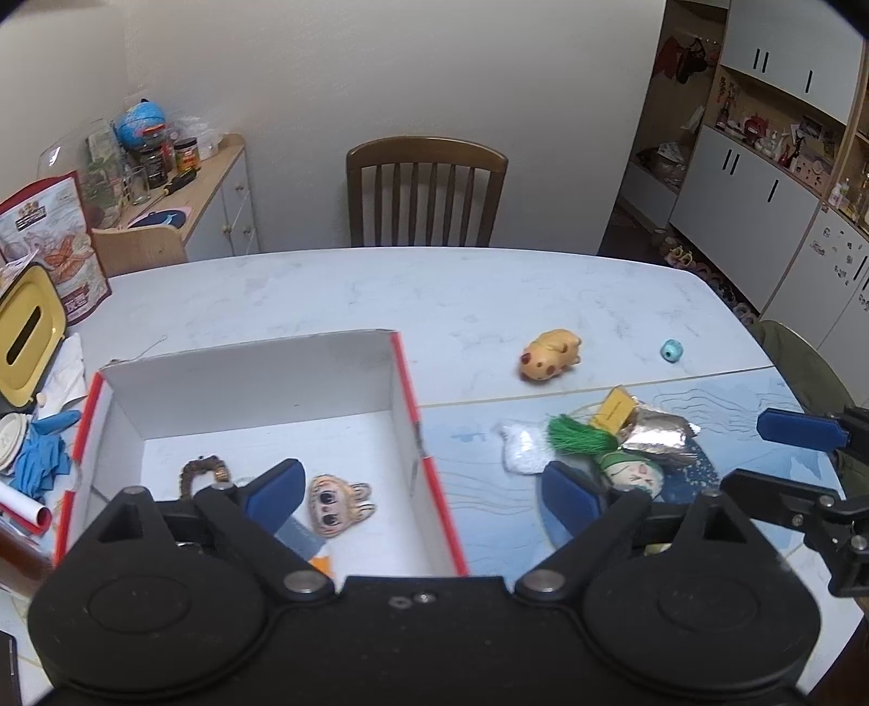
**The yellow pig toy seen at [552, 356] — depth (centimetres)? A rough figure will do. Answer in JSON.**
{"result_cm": 42}

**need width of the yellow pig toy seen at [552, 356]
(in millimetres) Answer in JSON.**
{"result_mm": 50}

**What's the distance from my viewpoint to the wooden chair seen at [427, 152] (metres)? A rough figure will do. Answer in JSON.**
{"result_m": 0.98}

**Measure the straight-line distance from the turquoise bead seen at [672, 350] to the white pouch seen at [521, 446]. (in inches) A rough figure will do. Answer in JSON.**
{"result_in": 12}

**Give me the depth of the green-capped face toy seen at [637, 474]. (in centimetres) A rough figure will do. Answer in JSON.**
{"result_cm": 33}

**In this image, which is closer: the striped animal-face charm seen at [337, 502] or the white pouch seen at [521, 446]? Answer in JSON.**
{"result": "striped animal-face charm"}

